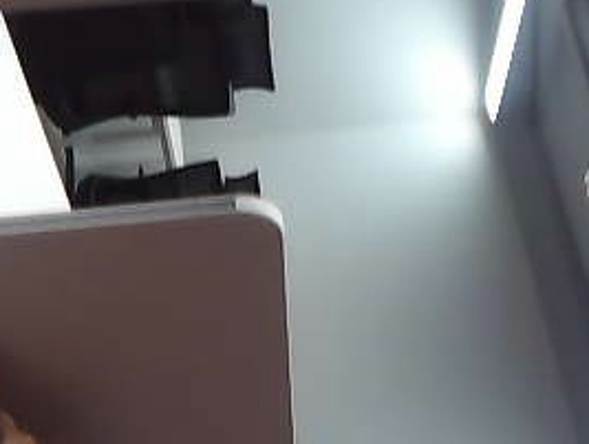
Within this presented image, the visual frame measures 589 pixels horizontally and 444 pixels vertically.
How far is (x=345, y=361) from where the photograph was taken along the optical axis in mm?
5441

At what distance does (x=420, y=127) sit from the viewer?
20.920 feet

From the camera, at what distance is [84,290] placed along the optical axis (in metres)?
0.79

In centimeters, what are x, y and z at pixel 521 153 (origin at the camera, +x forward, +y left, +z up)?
(622.3, -138.4, 40.9)

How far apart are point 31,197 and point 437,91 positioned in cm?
509.0

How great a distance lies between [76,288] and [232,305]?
12.9 centimetres

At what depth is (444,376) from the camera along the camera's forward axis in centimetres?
537.7

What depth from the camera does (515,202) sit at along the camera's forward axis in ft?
19.74

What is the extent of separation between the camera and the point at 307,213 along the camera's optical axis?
19.733 feet

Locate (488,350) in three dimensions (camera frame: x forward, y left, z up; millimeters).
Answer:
(5463, -1066, -701)

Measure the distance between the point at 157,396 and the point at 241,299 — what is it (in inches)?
6.86

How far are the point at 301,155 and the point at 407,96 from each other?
755 millimetres

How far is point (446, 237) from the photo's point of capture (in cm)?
589.0

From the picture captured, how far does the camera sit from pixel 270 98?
6.30 m

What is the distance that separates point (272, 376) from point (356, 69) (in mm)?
5458

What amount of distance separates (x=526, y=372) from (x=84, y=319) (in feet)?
15.88

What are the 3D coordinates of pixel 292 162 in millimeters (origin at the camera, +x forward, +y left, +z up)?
(6257, 14, 364)

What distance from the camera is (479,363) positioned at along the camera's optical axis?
5.42 meters
